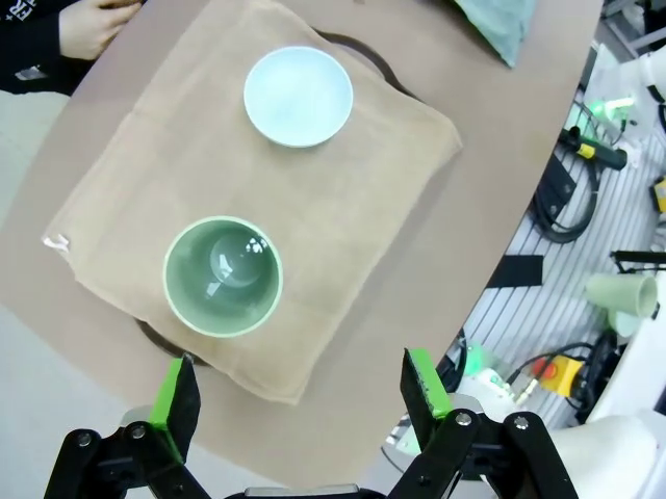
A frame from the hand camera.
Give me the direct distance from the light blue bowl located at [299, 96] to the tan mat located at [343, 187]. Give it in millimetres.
118
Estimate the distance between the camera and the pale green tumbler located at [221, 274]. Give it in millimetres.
411
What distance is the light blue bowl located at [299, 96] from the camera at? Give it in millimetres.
371
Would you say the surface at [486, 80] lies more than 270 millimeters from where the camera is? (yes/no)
Yes.
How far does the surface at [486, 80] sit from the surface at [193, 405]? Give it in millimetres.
534
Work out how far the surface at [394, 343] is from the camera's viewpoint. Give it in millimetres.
462
